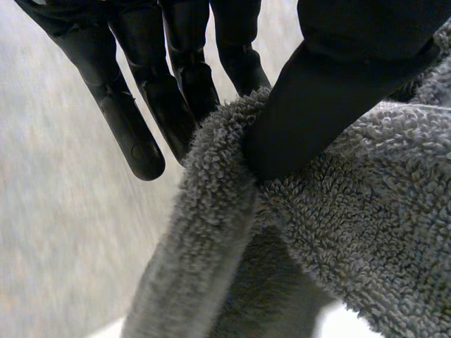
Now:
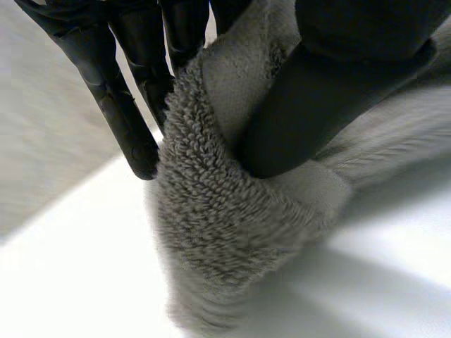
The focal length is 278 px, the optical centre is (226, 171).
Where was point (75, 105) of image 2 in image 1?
[157, 233]
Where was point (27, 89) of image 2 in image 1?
[126, 214]
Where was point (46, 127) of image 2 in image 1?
[128, 249]
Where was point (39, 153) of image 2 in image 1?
[115, 272]
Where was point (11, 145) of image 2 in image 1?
[96, 261]
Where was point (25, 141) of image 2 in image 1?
[108, 259]
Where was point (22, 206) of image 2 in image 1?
[83, 322]
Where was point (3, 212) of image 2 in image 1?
[65, 324]
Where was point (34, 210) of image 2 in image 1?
[90, 327]
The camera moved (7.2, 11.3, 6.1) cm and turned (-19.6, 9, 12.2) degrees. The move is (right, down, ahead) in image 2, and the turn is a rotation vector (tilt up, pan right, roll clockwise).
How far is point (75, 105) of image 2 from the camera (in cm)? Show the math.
Same point in image 1: (157, 233)
Lens distortion: small
With the camera's turn undone = (157, 233) rotated by (19.6, -9, -12.2) degrees = (116, 156)
Disparity in y = 156 - 105 = 51 px
Pixels from centre = 156 - 171 = -15 px
Depth = (focal length × move down - pixels from centre × move ahead) / disparity = (278 × 11.3 - (-15) × 6.1) / 51 = (3141.4 - (-91.5)) / 51 = 3232.9 / 51 = 63.4 cm
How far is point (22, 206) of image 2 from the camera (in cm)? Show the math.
Same point in image 1: (83, 322)
Lens distortion: small
With the camera's turn undone = (83, 322) rotated by (19.6, -9, -12.2) degrees = (72, 251)
Disparity in x = 72 - 22 = 50 px
Pixels from centre = 72 - 226 = -154 px
Depth = (focal length × move right - pixels from centre × move ahead) / disparity = (278 × 7.2 - (-154) × 6.1) / 50 = (2001.6 - (-939.4)) / 50 = 2941 / 50 = 58.8 cm
